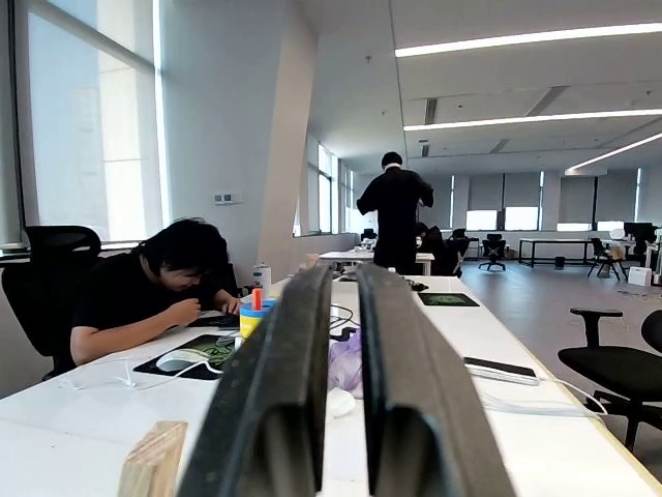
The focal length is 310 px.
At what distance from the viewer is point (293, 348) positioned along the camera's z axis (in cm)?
6.1

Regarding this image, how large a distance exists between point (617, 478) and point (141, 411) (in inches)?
31.33

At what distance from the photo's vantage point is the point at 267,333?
65mm

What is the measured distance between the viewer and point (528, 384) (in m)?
0.71

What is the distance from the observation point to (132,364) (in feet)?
2.72

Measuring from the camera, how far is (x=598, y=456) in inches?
18.78

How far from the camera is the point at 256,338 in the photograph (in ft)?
0.21

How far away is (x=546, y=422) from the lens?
1.866ft

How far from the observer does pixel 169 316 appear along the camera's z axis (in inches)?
41.03

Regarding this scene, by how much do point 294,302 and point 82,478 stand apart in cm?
58.4

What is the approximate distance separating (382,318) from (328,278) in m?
0.02

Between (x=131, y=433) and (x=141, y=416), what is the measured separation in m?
0.05

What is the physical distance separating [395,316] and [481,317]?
134.4 cm

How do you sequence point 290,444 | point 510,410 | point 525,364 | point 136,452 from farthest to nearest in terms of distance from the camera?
1. point 525,364
2. point 510,410
3. point 136,452
4. point 290,444

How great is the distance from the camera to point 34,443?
1.664ft

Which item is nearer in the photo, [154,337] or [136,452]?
[136,452]

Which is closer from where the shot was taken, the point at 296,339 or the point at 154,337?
the point at 296,339

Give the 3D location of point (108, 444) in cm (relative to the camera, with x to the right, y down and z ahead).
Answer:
(-37.4, 29.7, 51.4)

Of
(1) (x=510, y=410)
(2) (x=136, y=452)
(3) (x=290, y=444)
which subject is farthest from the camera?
(1) (x=510, y=410)

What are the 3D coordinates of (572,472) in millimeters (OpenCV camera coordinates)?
(341, 300, 447)

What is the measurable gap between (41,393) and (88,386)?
8.5 cm

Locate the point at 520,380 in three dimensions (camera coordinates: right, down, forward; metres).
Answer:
(0.427, 0.268, 0.726)

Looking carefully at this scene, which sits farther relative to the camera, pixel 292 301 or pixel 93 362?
pixel 93 362
